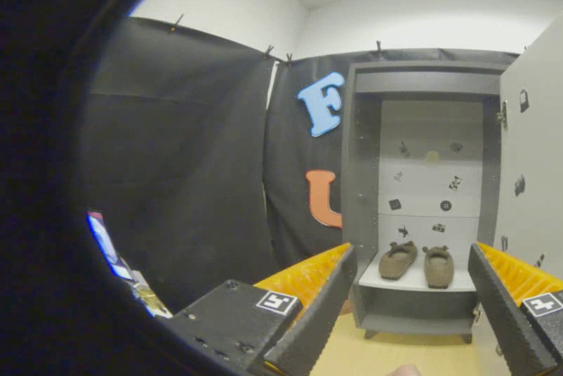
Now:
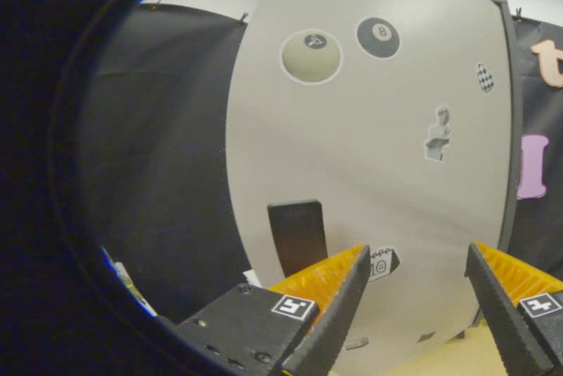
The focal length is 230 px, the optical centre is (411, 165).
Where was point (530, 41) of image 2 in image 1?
hidden
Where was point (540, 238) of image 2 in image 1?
hidden
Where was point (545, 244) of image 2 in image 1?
hidden
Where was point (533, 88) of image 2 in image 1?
hidden
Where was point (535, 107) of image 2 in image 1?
hidden
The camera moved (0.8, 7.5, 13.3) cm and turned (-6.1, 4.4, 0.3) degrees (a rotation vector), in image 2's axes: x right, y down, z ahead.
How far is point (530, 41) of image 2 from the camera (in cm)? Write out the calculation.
Same point in image 1: hidden, so can't triangulate
Estimated depth ~ 78.5 cm
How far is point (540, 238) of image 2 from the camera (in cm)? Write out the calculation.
Same point in image 1: hidden, so can't triangulate
Estimated depth ~ 90.8 cm
